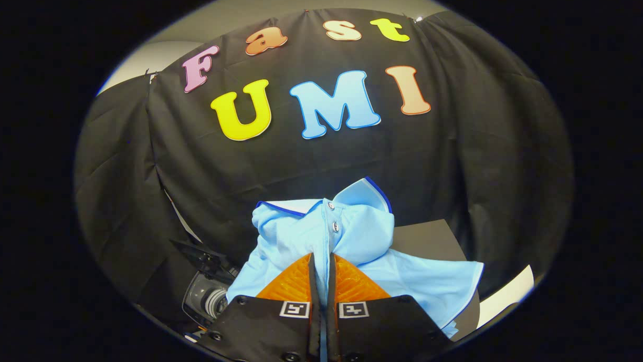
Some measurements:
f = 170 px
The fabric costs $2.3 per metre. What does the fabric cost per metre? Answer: The fabric costs $2.3 per metre.
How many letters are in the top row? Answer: There are four letters in the top row.
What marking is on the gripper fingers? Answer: Black and white square tags
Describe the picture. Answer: A wide-angle view shows a gripper in front of a light blue collared shirt, with colourful letters on a black cloth backdrop behind it.
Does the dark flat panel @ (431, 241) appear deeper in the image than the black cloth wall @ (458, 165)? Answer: Nope
